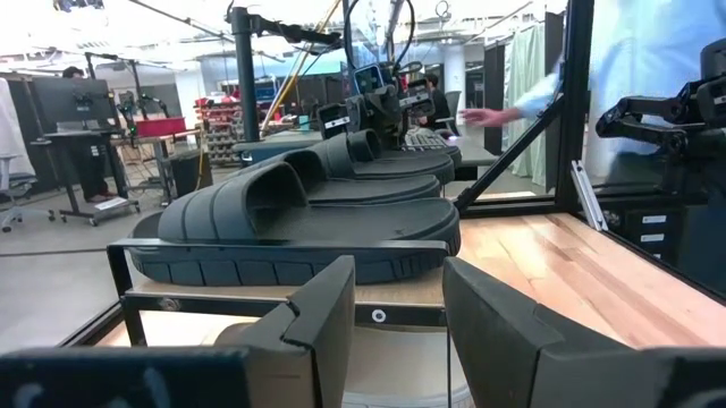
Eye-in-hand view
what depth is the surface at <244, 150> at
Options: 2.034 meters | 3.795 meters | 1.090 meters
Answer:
1.090 meters
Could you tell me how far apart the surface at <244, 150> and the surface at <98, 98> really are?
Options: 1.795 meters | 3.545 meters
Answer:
3.545 meters
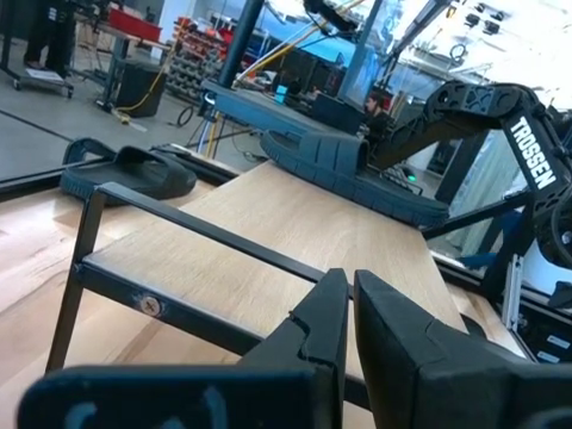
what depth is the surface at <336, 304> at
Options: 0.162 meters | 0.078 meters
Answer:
0.078 meters
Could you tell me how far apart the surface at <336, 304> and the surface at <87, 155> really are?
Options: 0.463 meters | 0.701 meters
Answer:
0.701 meters
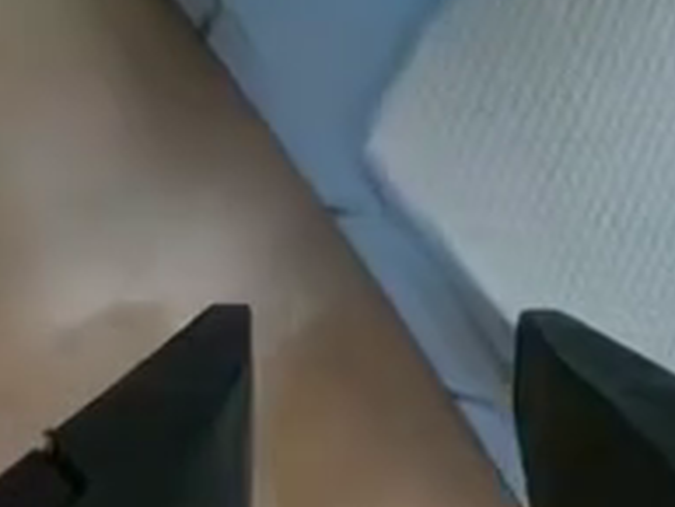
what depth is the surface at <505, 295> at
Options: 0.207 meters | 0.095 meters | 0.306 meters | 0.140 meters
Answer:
0.140 meters
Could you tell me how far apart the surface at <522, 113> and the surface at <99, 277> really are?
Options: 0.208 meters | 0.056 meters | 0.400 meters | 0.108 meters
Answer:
0.056 meters
